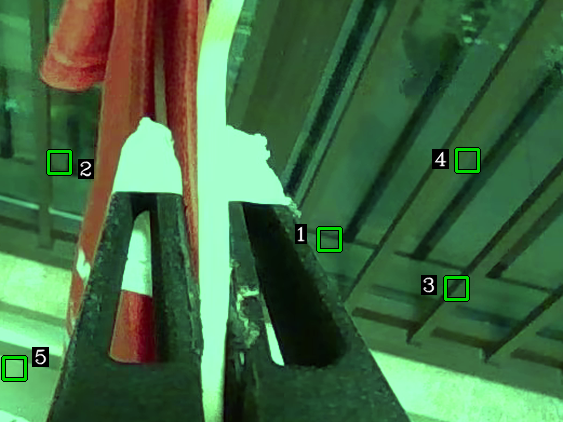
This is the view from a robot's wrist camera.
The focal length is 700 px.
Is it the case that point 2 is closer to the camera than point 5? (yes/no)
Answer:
Yes
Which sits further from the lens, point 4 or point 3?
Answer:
point 3
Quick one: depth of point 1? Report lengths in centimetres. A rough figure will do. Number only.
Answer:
109
